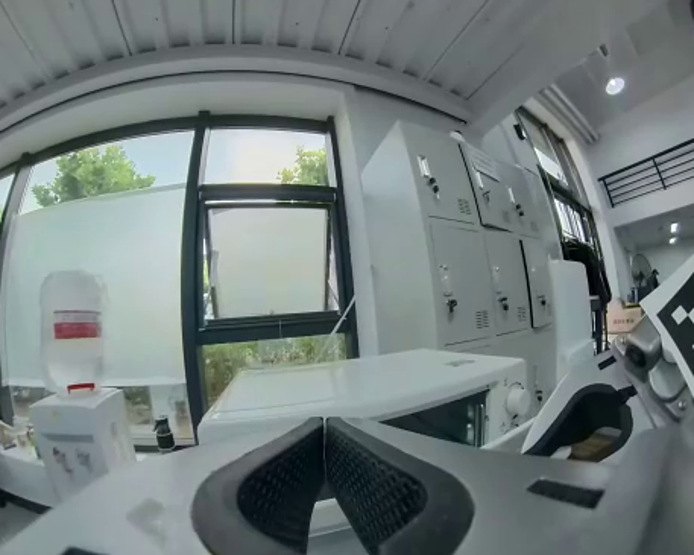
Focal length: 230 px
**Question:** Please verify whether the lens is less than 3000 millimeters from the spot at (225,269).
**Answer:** Yes

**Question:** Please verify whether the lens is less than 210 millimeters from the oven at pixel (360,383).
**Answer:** No

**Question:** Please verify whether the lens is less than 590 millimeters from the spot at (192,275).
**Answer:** No

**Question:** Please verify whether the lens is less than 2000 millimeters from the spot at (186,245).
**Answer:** Yes

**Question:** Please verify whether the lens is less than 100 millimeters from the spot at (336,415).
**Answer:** No

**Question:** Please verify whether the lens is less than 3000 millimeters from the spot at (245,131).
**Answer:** Yes

